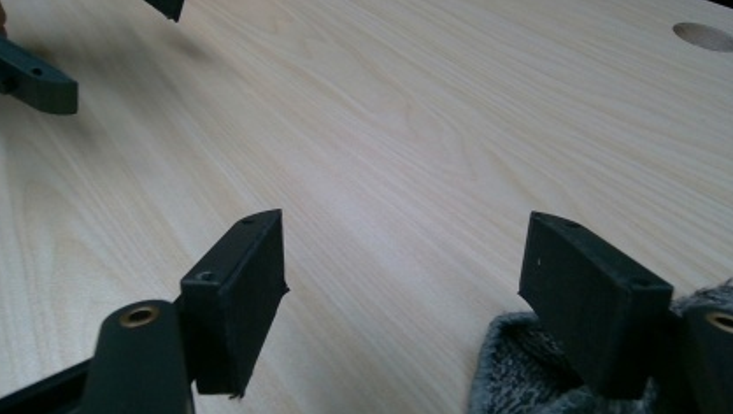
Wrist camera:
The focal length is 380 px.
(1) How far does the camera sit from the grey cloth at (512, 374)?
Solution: Approx. 12.7 cm.
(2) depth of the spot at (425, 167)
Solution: Approx. 19.5 cm.
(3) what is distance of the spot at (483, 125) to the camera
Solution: Approx. 22.0 cm.
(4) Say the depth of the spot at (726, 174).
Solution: Approx. 20.4 cm.
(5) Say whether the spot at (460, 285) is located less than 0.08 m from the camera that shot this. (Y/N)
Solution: N.
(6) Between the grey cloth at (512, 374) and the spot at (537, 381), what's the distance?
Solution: Approx. 0.8 cm.
